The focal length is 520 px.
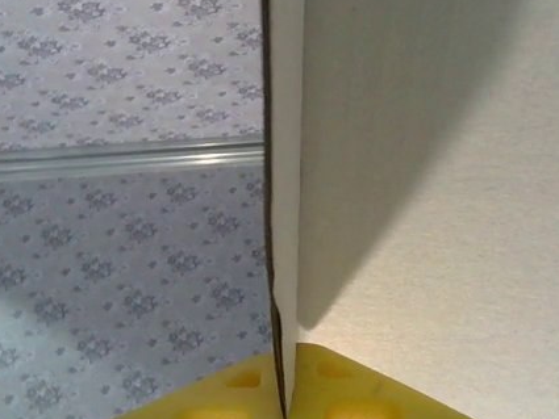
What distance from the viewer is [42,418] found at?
70.6 centimetres

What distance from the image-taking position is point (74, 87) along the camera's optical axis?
26.97 inches

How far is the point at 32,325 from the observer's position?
2.473 feet

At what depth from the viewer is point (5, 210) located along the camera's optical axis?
817 mm

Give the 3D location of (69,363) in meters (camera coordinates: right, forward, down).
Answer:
(-0.298, 0.735, 0.217)

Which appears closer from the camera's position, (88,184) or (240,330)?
(240,330)

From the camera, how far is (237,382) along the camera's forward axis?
80 millimetres

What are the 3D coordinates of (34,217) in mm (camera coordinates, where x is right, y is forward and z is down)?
(-389, 816, 12)

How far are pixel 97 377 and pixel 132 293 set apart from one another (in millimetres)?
124

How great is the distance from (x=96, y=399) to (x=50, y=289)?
0.178m

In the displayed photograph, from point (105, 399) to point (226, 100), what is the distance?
454mm

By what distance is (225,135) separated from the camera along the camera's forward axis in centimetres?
84.7

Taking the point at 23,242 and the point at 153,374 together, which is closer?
the point at 153,374

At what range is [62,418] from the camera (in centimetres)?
70.8

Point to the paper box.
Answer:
[501, 209]

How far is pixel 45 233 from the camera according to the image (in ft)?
2.649

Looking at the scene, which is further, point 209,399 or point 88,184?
point 88,184

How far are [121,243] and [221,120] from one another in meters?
0.249
